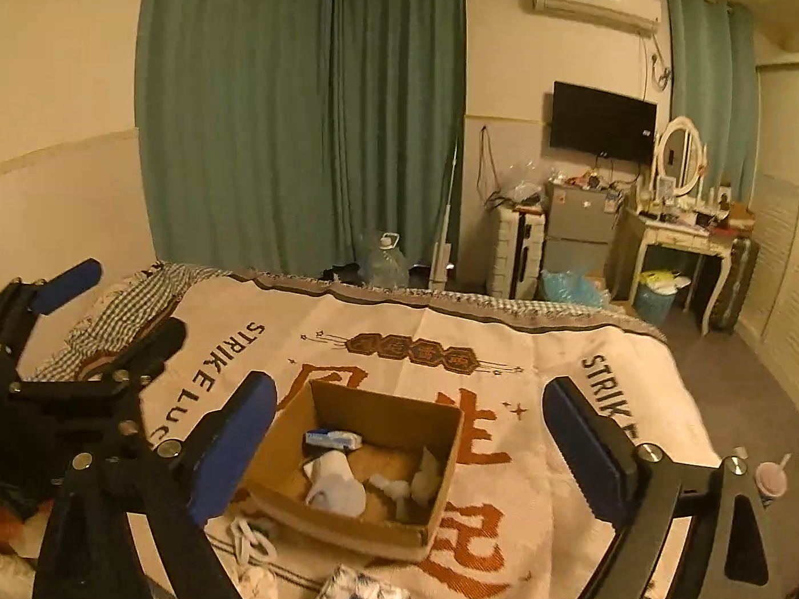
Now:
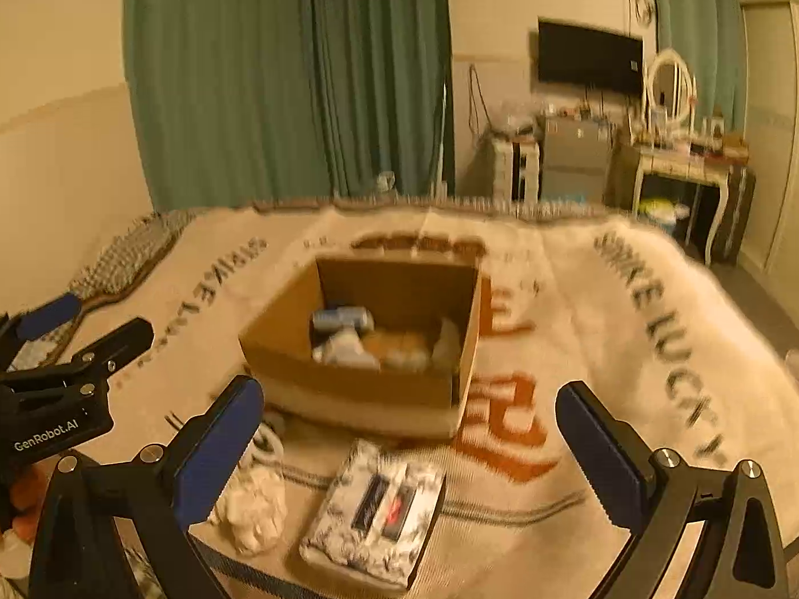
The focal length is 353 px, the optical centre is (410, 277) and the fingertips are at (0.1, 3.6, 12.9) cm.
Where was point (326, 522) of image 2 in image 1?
out of view
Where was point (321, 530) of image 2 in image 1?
out of view
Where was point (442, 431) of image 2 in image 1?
[412, 558]
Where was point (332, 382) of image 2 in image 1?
[319, 518]
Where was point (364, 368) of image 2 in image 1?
[345, 516]
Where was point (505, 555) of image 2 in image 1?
out of view
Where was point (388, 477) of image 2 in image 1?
[363, 597]
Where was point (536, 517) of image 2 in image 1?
out of view
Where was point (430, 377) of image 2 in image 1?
[403, 533]
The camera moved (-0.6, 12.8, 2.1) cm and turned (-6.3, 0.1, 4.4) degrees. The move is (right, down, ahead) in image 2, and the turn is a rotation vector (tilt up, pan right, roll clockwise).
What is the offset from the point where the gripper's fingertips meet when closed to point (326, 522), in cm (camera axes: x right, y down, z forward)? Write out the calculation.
Same point in image 1: out of view, so can't triangulate
Depth by eye ~ 20.9 cm
Right of the camera ~ -6.1 cm
Down from the camera ~ 18.0 cm
From the fingertips = (right, down, depth) - fingertips = (-6.1, 18.0, 20.9) - (0.1, 3.6, 12.9) = (-6.2, 14.4, 8.0) cm
If I closed now, would that point be between the fingertips? no
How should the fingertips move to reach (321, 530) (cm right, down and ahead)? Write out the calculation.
Same point in image 1: out of view, so can't triangulate
Depth by eye ~ 20.3 cm
Right of the camera ~ -6.5 cm
Down from the camera ~ 18.4 cm
From the fingertips = (right, down, depth) - fingertips = (-6.5, 18.4, 20.3) - (0.1, 3.6, 12.9) = (-6.6, 14.8, 7.4) cm
If I closed now, would that point be between the fingertips? no
